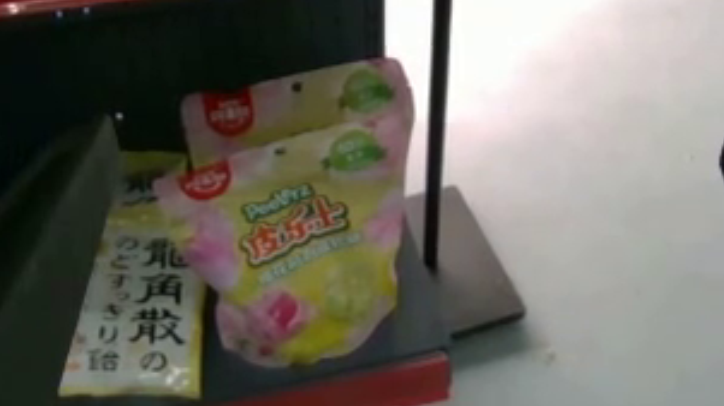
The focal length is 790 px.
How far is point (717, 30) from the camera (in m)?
1.937
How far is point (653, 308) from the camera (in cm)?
139.4
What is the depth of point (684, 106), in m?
1.751
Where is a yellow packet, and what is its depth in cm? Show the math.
Location: (287, 215)
Endpoints: (204, 278), (402, 221)
Size in the image = √((402 − 204)² + (278 − 221)²) = 206 px
True size ≈ 15.9 cm
Distance = focal length × true size ÷ size in the image = 790 × 15.9 ÷ 206 = 61.0 cm
